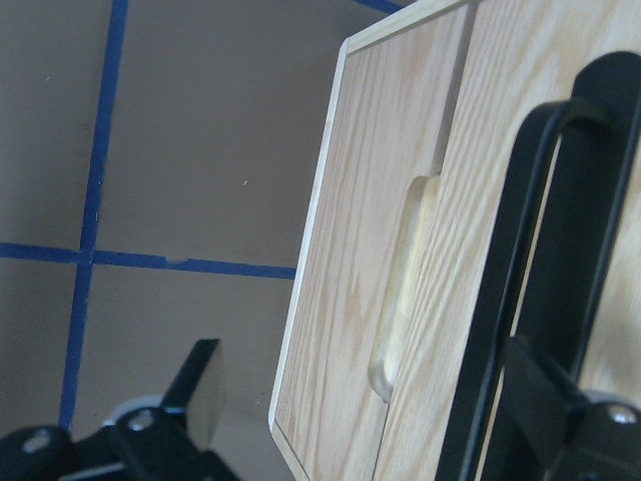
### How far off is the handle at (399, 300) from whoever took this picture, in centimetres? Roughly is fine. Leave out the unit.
26

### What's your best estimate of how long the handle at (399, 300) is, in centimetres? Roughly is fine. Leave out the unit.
12

